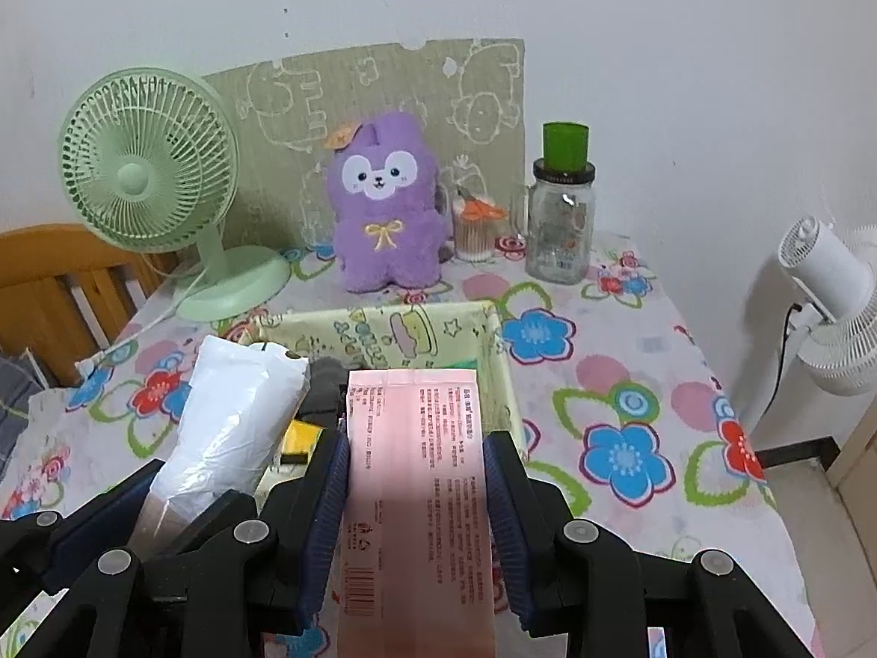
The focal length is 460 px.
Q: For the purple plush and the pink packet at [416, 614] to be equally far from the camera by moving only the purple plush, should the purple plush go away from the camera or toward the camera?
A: Toward the camera
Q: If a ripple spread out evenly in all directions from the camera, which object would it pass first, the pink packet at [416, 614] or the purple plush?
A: The pink packet
